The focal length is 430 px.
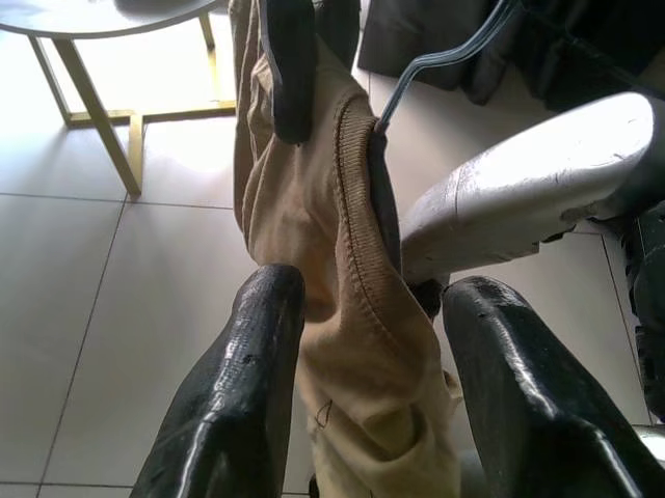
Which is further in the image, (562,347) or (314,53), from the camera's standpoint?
(314,53)

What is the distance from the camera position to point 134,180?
3.091 ft

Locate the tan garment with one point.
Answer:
(343,312)

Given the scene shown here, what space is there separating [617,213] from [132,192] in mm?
949

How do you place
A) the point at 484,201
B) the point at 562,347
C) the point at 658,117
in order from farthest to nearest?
1. the point at 484,201
2. the point at 658,117
3. the point at 562,347

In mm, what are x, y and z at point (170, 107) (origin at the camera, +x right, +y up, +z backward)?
(-414, 359, -1043)

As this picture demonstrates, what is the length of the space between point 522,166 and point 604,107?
63 mm

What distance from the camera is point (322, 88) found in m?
0.194

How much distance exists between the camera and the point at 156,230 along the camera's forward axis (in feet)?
3.024

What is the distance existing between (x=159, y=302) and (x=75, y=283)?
18.5cm

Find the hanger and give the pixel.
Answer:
(442, 58)

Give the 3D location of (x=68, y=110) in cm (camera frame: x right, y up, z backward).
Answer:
(-66.3, 34.6, -102.4)

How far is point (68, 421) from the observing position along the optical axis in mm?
783

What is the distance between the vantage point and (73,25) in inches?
22.10

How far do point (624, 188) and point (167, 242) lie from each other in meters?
0.854

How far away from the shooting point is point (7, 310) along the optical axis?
84.6 cm

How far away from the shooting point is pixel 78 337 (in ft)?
2.740

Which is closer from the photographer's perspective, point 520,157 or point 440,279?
point 520,157

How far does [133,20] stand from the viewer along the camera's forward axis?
0.584 meters
